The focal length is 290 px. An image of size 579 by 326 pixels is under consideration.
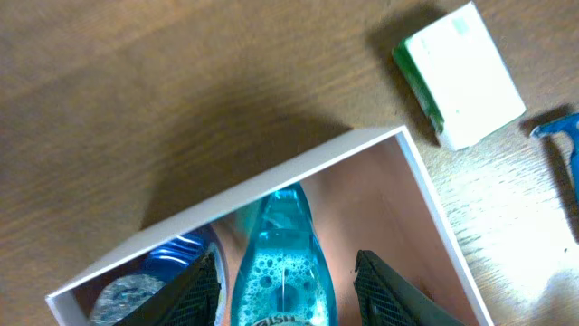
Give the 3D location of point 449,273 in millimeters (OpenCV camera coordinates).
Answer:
(93, 65, 171)

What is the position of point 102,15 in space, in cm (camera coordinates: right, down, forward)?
(-14.0, -11.0, 21.7)

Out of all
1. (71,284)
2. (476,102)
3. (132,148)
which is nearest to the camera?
(71,284)

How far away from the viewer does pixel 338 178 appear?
0.231m

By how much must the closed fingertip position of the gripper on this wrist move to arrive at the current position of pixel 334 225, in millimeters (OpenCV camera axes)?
(36, 16, 140)

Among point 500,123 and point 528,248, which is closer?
point 500,123

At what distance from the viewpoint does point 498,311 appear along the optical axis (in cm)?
24.7

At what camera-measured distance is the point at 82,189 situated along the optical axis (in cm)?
22.9

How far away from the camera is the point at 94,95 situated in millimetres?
222

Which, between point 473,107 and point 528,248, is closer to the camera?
point 473,107

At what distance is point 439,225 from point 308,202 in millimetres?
103

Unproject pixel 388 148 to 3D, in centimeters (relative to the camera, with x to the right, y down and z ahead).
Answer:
(5.9, -0.9, 17.6)

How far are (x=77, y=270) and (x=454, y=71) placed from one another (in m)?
0.323

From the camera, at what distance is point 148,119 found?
0.225 m

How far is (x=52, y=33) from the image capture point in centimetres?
21.7

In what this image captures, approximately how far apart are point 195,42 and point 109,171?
120mm

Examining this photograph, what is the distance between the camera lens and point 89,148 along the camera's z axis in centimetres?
22.6

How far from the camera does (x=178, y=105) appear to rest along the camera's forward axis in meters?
0.224

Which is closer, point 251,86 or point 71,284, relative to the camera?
point 71,284

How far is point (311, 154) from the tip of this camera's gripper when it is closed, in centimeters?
11.1

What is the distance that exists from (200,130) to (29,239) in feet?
0.535

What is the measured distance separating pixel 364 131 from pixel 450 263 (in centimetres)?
9.1

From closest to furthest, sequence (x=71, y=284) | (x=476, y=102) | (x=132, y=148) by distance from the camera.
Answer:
(x=71, y=284) < (x=476, y=102) < (x=132, y=148)

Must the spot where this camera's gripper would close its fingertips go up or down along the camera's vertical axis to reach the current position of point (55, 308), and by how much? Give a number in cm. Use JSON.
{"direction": "down", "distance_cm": 3.6}

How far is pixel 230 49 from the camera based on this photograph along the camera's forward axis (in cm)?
22.1

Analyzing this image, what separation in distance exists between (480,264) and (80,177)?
332 mm

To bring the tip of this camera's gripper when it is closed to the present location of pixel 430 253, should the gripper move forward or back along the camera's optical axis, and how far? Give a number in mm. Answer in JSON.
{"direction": "forward", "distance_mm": 94}
